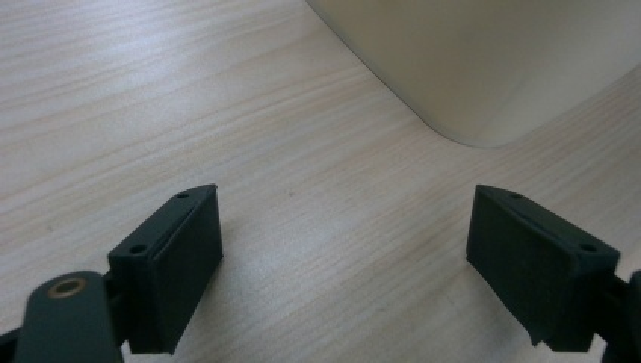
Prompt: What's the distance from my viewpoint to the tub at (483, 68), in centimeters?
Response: Along the camera's viewing axis, the tub at (483, 68) is 10.4 centimeters out.

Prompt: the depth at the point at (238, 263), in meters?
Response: The estimated depth of the point at (238, 263) from the camera is 0.102 meters.

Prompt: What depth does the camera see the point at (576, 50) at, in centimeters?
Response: The camera is separated from the point at (576, 50) by 9.2 centimeters.

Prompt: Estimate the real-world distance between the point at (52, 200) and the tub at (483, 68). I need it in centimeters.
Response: The distance of the point at (52, 200) from the tub at (483, 68) is about 14.7 centimeters.

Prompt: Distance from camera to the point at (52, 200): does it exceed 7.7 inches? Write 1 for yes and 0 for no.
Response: 0

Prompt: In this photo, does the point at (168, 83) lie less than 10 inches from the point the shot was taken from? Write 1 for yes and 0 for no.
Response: 1

